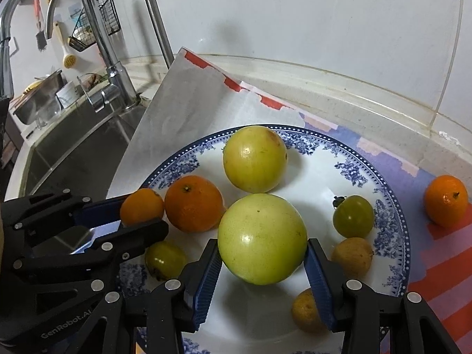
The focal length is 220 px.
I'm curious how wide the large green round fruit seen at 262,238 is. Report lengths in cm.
4.5 cm
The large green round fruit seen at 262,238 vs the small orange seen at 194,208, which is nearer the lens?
the large green round fruit
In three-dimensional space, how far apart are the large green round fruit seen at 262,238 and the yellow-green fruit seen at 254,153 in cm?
6.5 cm
